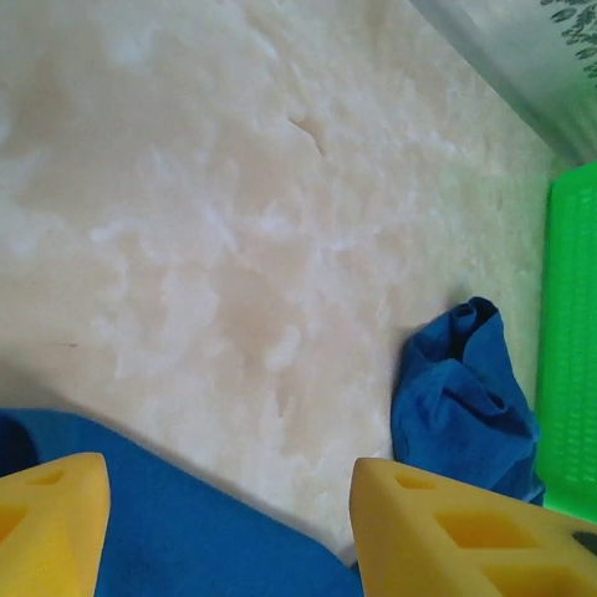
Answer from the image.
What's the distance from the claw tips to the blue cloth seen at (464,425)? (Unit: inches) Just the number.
9.9
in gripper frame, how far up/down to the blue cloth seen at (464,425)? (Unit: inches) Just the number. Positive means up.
-4.9
